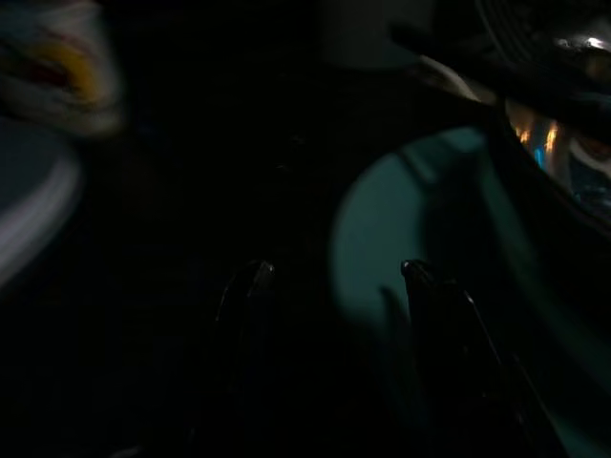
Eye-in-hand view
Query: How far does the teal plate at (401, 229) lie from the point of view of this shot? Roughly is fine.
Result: 17 centimetres
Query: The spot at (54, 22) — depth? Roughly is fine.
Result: 25 centimetres
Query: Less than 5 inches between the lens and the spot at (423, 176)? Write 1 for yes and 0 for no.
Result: 0
